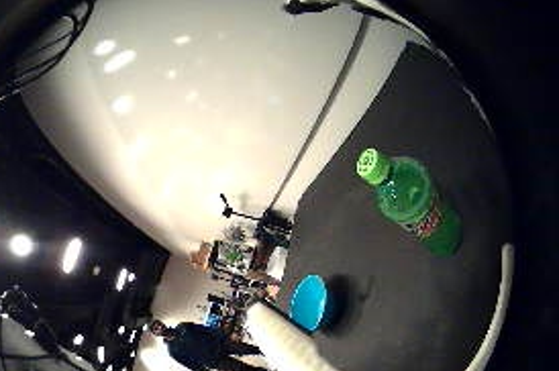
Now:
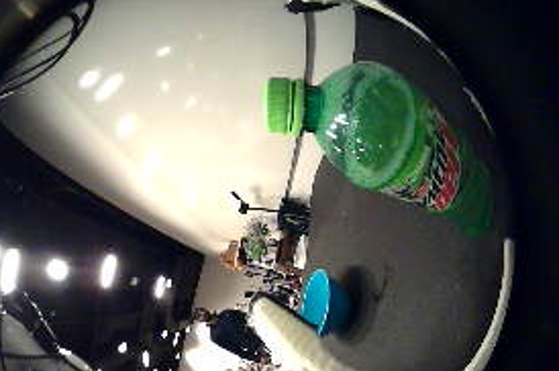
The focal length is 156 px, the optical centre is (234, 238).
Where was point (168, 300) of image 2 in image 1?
[128, 295]
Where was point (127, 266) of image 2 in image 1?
[92, 252]
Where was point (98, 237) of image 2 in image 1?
[66, 215]
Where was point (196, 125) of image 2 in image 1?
[206, 123]
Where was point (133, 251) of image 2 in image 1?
[100, 238]
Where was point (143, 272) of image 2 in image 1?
[107, 261]
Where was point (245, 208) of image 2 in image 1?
[229, 212]
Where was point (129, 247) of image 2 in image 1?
[96, 232]
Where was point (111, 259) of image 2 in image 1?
[76, 242]
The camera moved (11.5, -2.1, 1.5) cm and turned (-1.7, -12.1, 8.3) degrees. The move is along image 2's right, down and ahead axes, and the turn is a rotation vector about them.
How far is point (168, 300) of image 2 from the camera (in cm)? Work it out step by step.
In image 1: (128, 295)
Lens distortion: too large to triangulate
Depth by eye ~ 507.2 cm
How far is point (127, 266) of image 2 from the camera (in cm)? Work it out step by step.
In image 1: (92, 252)
Lens distortion: too large to triangulate
Depth by eye ~ 353.6 cm
